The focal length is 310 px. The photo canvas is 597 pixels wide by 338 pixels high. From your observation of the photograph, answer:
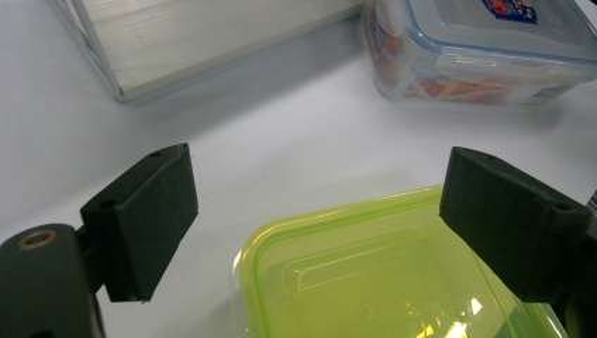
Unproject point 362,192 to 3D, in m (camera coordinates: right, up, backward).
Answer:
(0.046, -0.017, -0.222)

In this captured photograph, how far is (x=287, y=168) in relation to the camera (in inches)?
8.54

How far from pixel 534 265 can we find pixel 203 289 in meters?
0.154

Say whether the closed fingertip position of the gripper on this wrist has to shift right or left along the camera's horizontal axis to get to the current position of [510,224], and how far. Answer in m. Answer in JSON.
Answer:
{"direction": "right", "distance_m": 0.050}

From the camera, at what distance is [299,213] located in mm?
204

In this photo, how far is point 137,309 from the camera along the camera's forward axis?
0.523 feet

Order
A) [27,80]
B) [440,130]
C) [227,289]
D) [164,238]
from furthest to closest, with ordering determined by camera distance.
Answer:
[440,130] → [27,80] → [227,289] → [164,238]

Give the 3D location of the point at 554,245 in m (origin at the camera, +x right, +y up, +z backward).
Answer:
(0.059, -0.018, -0.070)

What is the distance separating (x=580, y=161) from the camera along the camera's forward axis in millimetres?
290

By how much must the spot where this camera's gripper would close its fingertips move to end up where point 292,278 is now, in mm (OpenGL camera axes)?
(-9, -70, -75)

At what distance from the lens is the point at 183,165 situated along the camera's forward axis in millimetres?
92

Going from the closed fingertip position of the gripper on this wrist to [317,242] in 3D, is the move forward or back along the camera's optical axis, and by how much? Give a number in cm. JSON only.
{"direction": "forward", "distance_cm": 8.9}

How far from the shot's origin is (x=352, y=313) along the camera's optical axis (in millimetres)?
182

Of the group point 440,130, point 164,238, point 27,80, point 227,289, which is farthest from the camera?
point 440,130

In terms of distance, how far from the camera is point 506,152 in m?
0.276

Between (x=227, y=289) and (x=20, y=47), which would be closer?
(x=227, y=289)

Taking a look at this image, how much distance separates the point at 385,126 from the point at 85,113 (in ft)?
0.726

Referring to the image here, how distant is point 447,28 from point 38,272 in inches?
10.04

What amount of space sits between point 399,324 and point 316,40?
0.790 feet

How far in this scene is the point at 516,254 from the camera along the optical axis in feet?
0.251

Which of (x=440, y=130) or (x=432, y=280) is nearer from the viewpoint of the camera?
(x=432, y=280)

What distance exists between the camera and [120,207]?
66 mm

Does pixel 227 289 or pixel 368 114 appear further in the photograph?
pixel 368 114

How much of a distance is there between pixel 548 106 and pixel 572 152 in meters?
0.058

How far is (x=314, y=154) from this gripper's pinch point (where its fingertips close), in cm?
12.0

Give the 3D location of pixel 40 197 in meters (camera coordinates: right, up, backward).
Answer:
(-0.147, -0.016, -0.173)

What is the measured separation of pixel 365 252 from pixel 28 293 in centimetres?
17.8
